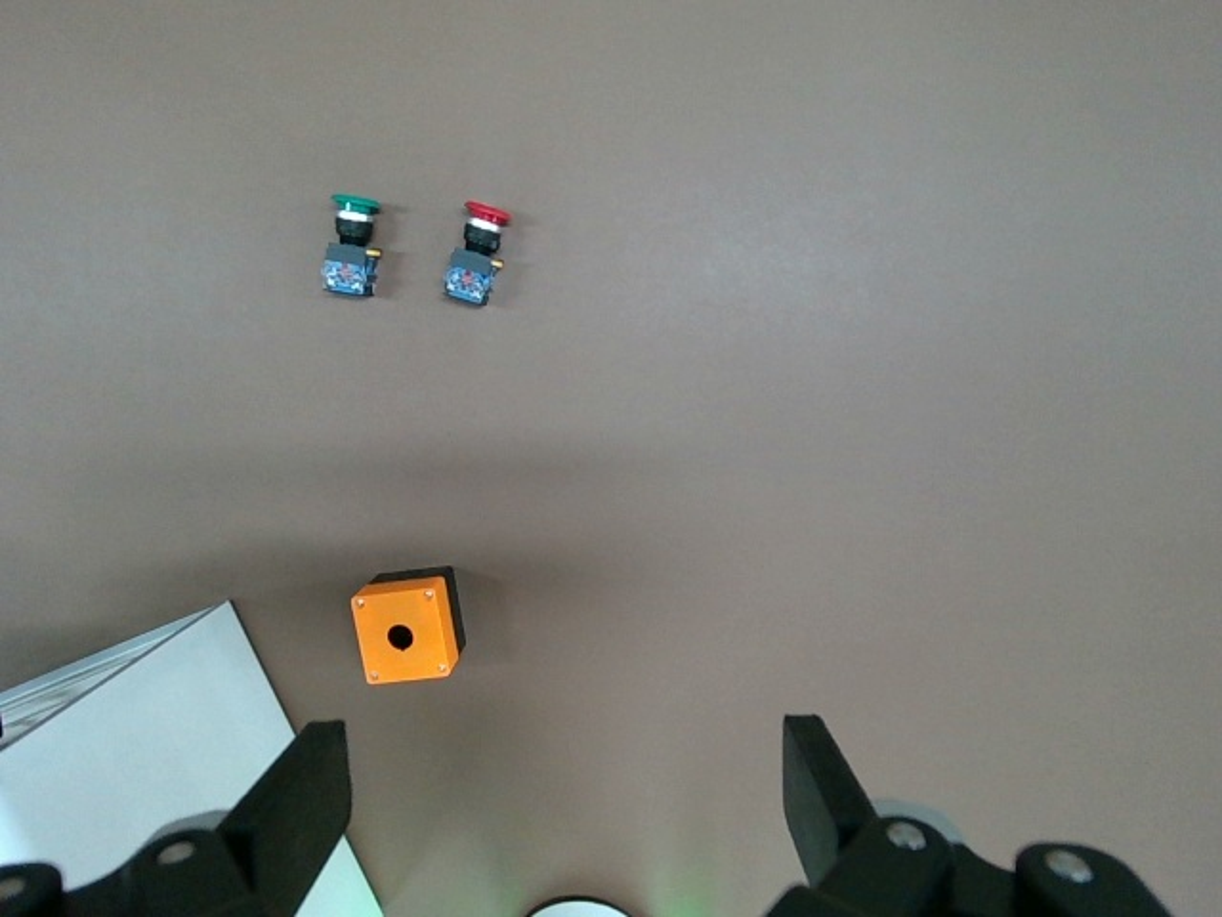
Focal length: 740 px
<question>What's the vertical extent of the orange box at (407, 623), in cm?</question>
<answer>Roughly 6.4 centimetres.</answer>
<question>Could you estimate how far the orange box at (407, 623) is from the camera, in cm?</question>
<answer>Roughly 61.3 centimetres.</answer>
